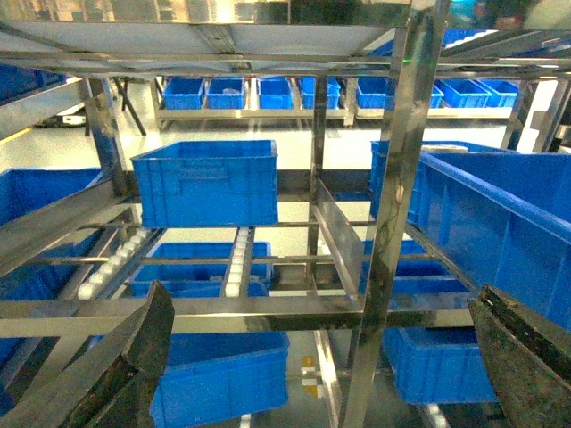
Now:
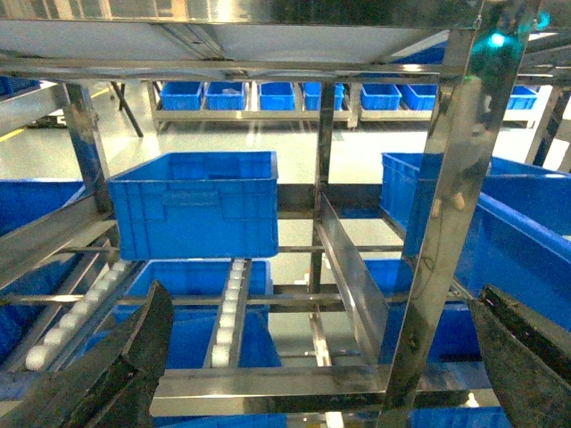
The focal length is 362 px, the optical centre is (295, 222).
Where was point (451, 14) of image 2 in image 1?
[391, 17]
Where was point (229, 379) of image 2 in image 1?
[239, 304]
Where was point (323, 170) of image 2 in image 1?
[318, 159]
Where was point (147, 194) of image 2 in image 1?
[166, 170]
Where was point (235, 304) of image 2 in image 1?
[243, 258]
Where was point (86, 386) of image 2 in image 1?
on the gripper
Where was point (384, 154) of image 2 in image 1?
[372, 142]
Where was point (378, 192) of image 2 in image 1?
[368, 176]
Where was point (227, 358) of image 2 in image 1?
[238, 291]
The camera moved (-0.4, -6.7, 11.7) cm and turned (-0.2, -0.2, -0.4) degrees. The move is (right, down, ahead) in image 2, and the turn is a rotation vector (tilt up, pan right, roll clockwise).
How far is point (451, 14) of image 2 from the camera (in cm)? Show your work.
In image 1: (391, 17)
Lens distortion: small
Corrected for the turn = (391, 17) rotated by (0.2, 0.2, 0.4) degrees = (394, 16)
Disparity in x = 394 − 451 = -57 px
Pixels from centre = 394 − 295 = 99 px
Depth = (focal length × move right − pixels from centre × move ahead) ÷ disparity = (362 × (-0.4) − 99 × 11.7) ÷ (-57) = (-144.8 − 1158.3) ÷ (-57) = -1303.1 ÷ (-57) = 22.9 cm
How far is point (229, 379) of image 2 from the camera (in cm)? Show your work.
In image 1: (239, 304)
Lens distortion: small
Corrected for the turn = (239, 304) rotated by (0.2, 0.2, 0.4) degrees = (240, 302)
Disparity in y = 302 − 379 = -77 px
Pixels from centre = 302 − 222 = 80 px
Depth = (focal length × move down − pixels from centre × move ahead) ÷ disparity = (362 × (-6.7) − 80 × 11.7) ÷ (-77) = (-2425.4 − 936) ÷ (-77) = -3361.4 ÷ (-77) = 43.7 cm
